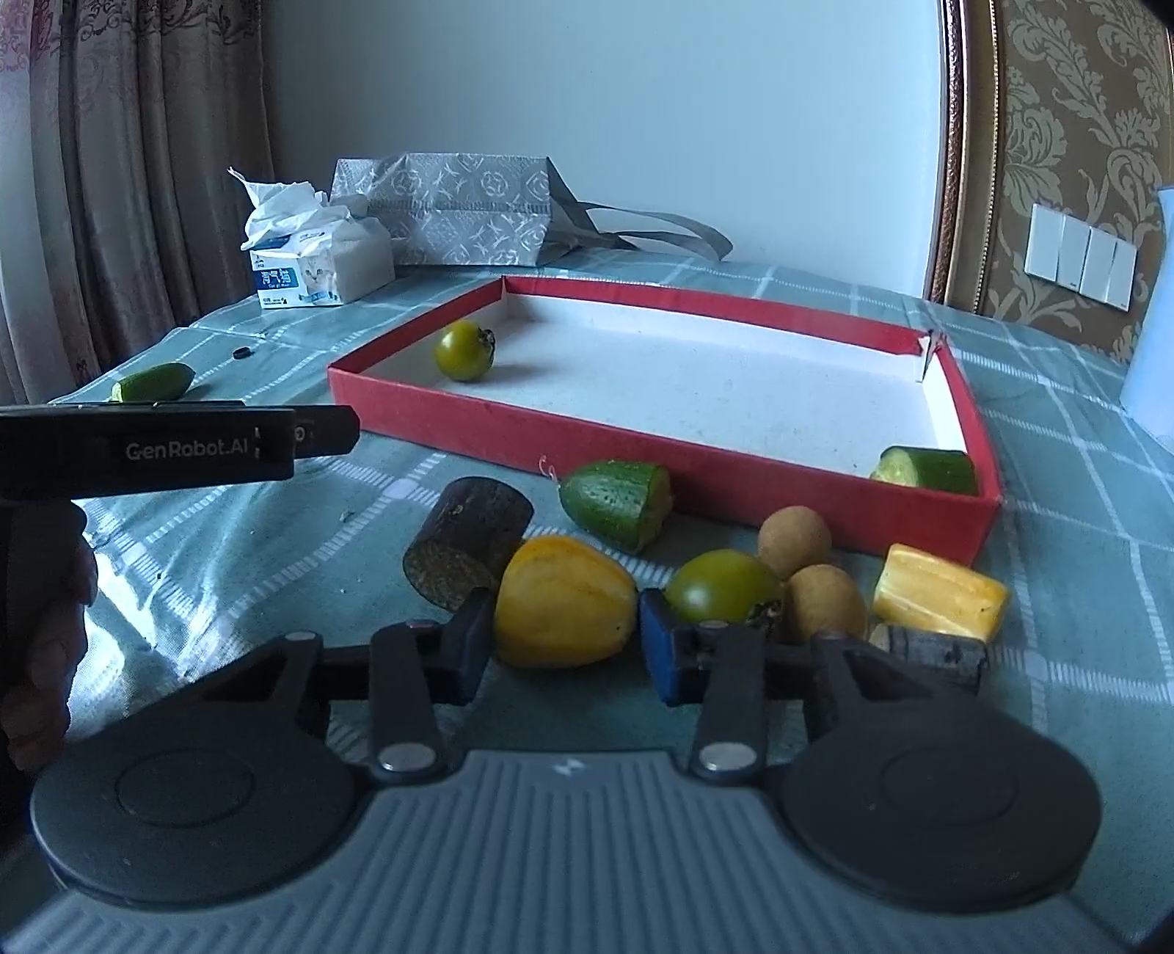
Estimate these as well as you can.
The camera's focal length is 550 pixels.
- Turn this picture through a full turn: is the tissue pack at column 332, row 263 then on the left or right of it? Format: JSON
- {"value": "left"}
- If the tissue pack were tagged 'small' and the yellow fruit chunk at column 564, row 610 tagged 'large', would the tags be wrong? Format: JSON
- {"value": "yes"}
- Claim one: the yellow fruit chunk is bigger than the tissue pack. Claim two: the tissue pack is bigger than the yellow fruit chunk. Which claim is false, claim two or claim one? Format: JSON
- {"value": "claim one"}
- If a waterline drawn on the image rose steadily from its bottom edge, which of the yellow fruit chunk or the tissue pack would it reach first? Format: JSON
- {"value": "the yellow fruit chunk"}
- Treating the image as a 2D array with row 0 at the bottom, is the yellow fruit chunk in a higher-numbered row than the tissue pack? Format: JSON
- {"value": "no"}
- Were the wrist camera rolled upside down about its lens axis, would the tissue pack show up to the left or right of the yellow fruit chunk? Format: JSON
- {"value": "right"}
